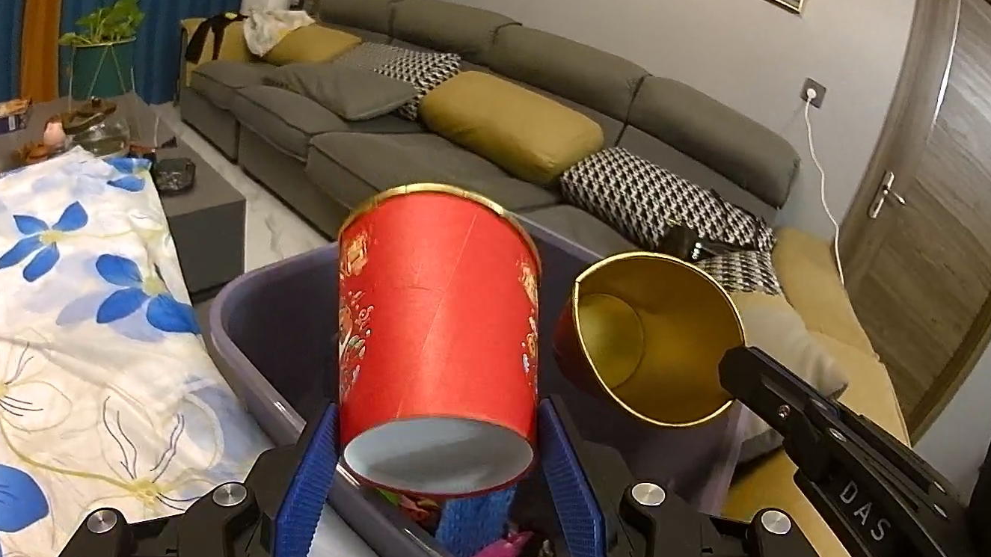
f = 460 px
[request] right or left: where does the blue-flowered cloth seen at <72, 389> have to go to get to the red paper cup? Answer in JSON.
[reply] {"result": "right"}
[request] Tell me: is the red paper cup closer to or farther from the camera than the blue-flowered cloth seen at <72, 389>? Answer in JSON.
[reply] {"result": "closer"}
[request] From the camera's point of view, does the purple bin seen at <256, 336> need to move closer or farther to get to the red paper cup? Answer in JSON.
[reply] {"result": "closer"}
[request] Estimate the width of the red paper cup: is it below 10cm? Answer in JSON.
[reply] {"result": true}
